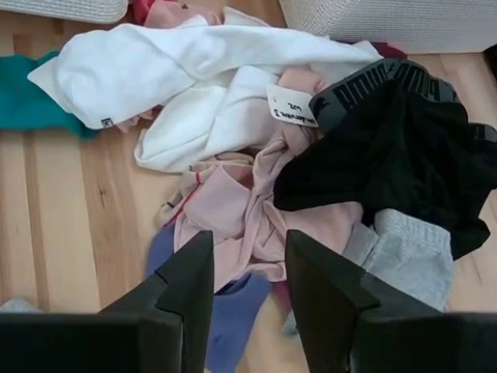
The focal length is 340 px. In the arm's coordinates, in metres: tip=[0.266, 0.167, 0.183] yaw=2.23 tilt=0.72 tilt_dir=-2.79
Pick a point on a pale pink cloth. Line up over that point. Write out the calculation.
Pale pink cloth: pixel (226, 206)
Where the gripper would land: (171, 278)
Gap right in the picture ≈ 0.033 m
Gap up in the picture ≈ 0.051 m
Picture right, in the arm's axes = (cos(yaw), sin(yaw)) = (cos(2.23), sin(2.23)) = (-0.612, 0.790)
Picture up, in the arm's axes = (-sin(yaw), cos(yaw)) = (-0.790, -0.612)
Move = gap right × picture right + gap up × picture up = 0.033 × (-0.612, 0.790) + 0.051 × (-0.790, -0.612) = (-0.060, -0.005) m
Target = tip + move = (0.266, 0.167) + (-0.060, -0.005) = (0.206, 0.162) m
Length of the move = √((-0.060)² + (-0.005)²) = 0.060 m
Lined up to begin with (within 0.02 m)? 0.060 ≥ 0.02, so no
